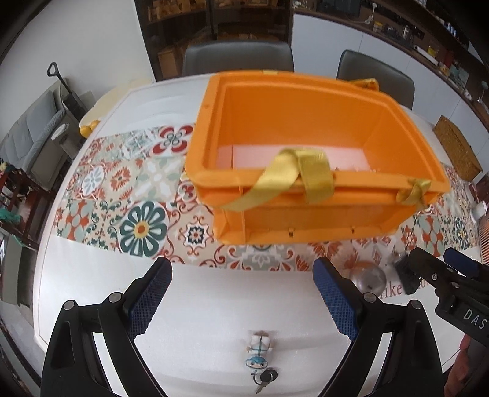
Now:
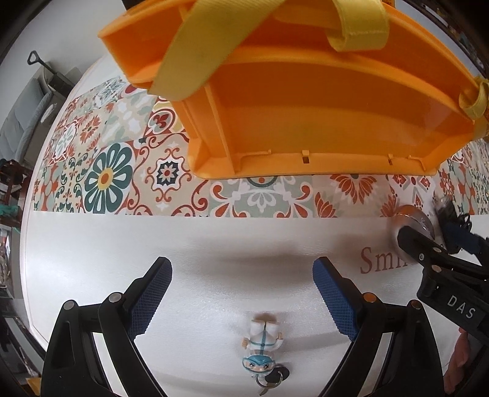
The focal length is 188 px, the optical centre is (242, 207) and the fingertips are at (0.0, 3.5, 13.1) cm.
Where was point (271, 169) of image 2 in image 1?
[269, 240]
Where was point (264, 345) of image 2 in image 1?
[260, 350]
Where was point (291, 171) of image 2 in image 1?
[281, 241]
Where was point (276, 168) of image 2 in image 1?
[272, 239]
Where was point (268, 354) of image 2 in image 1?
[263, 356]
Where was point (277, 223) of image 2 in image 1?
[270, 274]
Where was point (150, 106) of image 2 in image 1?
[178, 174]
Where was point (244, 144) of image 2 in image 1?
[253, 225]
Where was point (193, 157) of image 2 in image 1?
[218, 228]
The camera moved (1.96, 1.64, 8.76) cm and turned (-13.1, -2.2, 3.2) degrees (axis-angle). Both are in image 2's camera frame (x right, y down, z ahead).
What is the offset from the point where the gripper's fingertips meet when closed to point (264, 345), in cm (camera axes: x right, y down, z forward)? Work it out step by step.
Same point in image 1: (260, 350)
Lens distortion: too large to triangulate
Depth by eye ≈ 11.2 cm
Right of the camera ≈ 1.6 cm
Down from the camera ≈ 10.3 cm
Offset = (right, down, depth) − fingertips = (1.6, 10.3, 11.2) − (0.0, 3.5, 13.1) = (1.6, 6.8, -1.9) cm
Between the fingers? no
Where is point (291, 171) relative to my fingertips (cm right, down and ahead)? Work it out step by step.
Same point in image 1: (281, 241)
Lens distortion: too large to triangulate
Depth by eye ≈ 14.6 cm
Right of the camera ≈ 4.0 cm
Down from the camera ≈ -2.9 cm
Offset = (right, down, depth) − fingertips = (4.0, -2.9, 14.6) − (0.0, 3.5, 13.1) = (4.0, -6.4, 1.5) cm
Between the fingers? no
